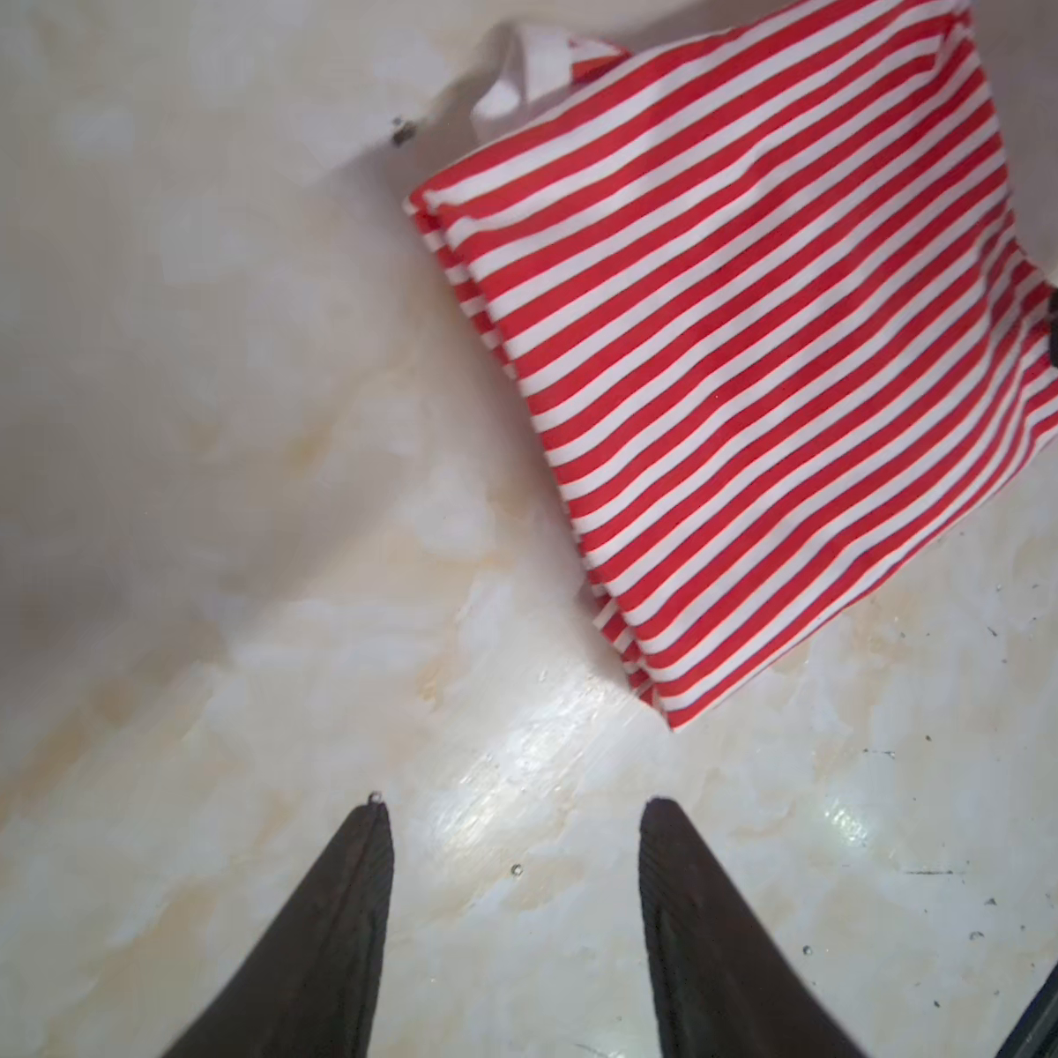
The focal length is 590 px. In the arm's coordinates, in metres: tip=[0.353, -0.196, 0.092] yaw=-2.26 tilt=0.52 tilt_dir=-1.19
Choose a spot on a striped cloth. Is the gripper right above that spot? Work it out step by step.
Striped cloth: at (743, 277)
Going straight down, the gripper lands at: (423, 695)
Error right in the picture ~ 0.086 m
Error up in the picture ~ 0.111 m
Picture right, in the arm's axes = (cos(yaw), sin(yaw)) = (cos(-2.26), sin(-2.26)) = (-0.636, -0.772)
Picture up, in the arm's axes = (-sin(yaw), cos(yaw)) = (0.772, -0.636)
Move = error right * picture right + error up * picture up = 0.086 * (-0.636, -0.772) + 0.111 * (0.772, -0.636) = (0.031, -0.137) m
New position = tip + move = (0.353, -0.196) + (0.031, -0.137) = (0.384, -0.333) m
Length of the move = sqrt(0.031**2 + (-0.137)**2) = 0.140 m
Lined up (within 0.02 m)? 0.140 >= 0.02, so no
